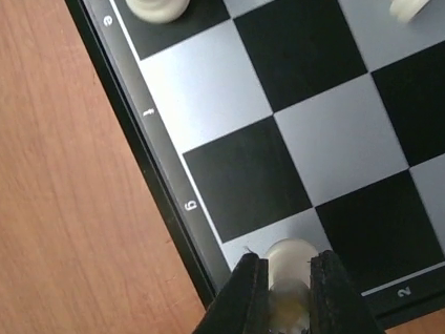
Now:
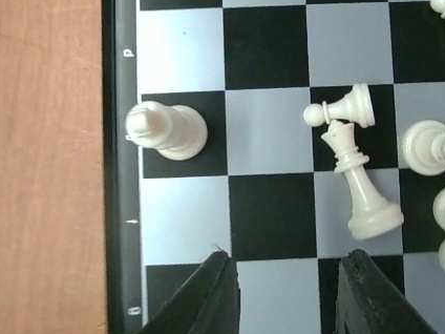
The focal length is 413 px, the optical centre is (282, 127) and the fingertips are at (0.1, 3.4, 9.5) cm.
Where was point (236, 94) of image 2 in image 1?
out of view
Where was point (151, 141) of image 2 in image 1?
out of view
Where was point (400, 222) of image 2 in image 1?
out of view
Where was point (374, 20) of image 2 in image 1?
out of view
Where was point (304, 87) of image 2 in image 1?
out of view
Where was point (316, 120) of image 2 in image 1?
out of view
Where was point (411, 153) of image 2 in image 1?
out of view
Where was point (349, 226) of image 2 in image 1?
[391, 10]
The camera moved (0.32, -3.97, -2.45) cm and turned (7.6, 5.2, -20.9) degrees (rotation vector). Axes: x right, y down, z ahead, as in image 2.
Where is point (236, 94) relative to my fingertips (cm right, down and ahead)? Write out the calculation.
Same point in image 1: out of view, so can't triangulate
Depth: about 15.3 cm
Right of the camera = (x - centre x) * depth / focal length = (236 - 282) * 15.3 / 413 = -1.7 cm
Down from the camera = (y - centre y) * depth / focal length = (94 - 127) * 15.3 / 413 = -1.2 cm
From the fingertips = (right, down, depth) - fingertips = (-1.7, -1.2, 15.3) - (0.1, 3.4, 9.5) = (-1.8, -4.6, 5.8) cm
Would closing now pinch that exact spot? no
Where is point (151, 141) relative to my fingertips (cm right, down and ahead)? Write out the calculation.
Same point in image 1: out of view, so can't triangulate
Depth: about 11.3 cm
Right of the camera = (x - centre x) * depth / focal length = (151 - 282) * 11.3 / 413 = -3.6 cm
Down from the camera = (y - centre y) * depth / focal length = (141 - 127) * 11.3 / 413 = 0.4 cm
From the fingertips = (right, down, depth) - fingertips = (-3.6, 0.4, 11.3) - (0.1, 3.4, 9.5) = (-3.7, -3.0, 1.8) cm
Would closing now pinch that exact spot? no
